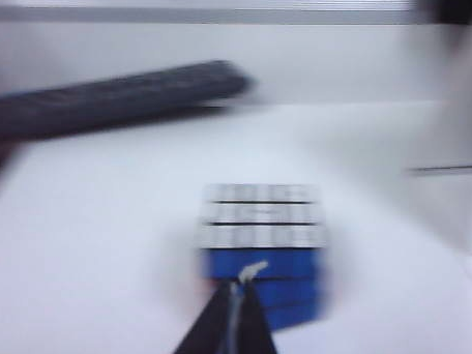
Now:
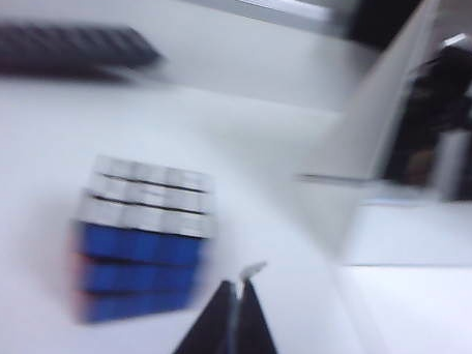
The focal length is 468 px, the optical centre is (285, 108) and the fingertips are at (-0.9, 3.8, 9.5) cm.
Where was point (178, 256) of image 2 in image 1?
[295, 268]
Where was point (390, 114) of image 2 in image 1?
out of view
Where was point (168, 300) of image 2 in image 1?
[296, 313]
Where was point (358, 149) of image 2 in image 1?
[464, 133]
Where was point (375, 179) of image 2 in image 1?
out of view
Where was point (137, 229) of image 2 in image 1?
[251, 247]
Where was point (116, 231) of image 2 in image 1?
[233, 252]
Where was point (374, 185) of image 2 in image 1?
out of view
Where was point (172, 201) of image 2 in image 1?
[280, 216]
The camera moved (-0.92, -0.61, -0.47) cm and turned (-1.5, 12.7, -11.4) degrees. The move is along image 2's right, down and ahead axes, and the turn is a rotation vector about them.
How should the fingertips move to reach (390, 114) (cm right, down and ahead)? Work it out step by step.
Match in image 1: out of view, so can't triangulate
Depth ≈ 31.2 cm
Right of the camera = (x − centre x) × depth / focal length = (390 − 285) × 31.2 / 468 = 7.0 cm
Down from the camera = (y − centre y) × depth / focal length = (114 − 108) × 31.2 / 468 = 0.4 cm
From the fingertips = (right, down, depth) − fingertips = (7.0, 0.4, 31.2) − (-0.9, 3.8, 9.5) = (7.9, -3.4, 21.7) cm
Between the fingers? no
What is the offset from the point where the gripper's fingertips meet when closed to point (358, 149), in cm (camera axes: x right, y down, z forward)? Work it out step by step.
Match in image 1: (464, 133)
Lens distortion: small, but the parallax is too slight for a reliable depth
Depth ≈ 34.2 cm
Right of the camera = (x − centre x) × depth / focal length = (358 − 285) × 34.2 / 468 = 5.3 cm
Down from the camera = (y − centre y) × depth / focal length = (149 − 108) × 34.2 / 468 = 3.0 cm
From the fingertips = (right, down, depth) − fingertips = (5.3, 3.0, 34.2) − (-0.9, 3.8, 9.5) = (6.2, -0.8, 24.7) cm
Between the fingers? no
